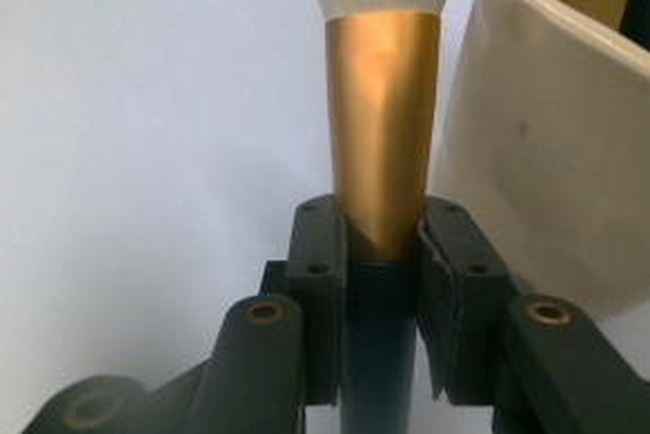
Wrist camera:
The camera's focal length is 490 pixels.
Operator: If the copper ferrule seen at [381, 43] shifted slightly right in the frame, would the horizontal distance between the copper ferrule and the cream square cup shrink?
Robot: Yes.
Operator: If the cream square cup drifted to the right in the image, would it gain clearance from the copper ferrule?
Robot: Yes.
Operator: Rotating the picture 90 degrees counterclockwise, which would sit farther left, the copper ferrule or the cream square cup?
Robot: The copper ferrule.
